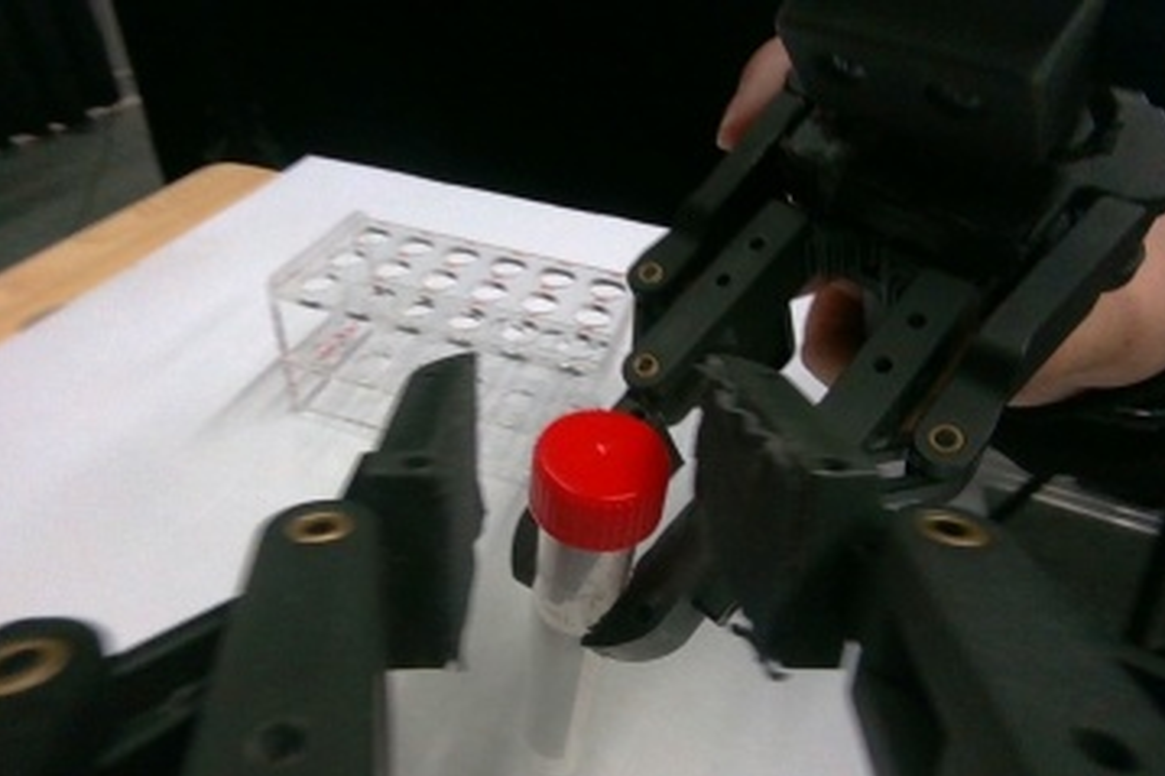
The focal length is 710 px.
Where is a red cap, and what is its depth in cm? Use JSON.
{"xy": [598, 469], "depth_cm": 10.5}
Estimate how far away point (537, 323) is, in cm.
30.0
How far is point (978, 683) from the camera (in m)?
0.05
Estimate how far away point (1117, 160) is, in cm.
12.4
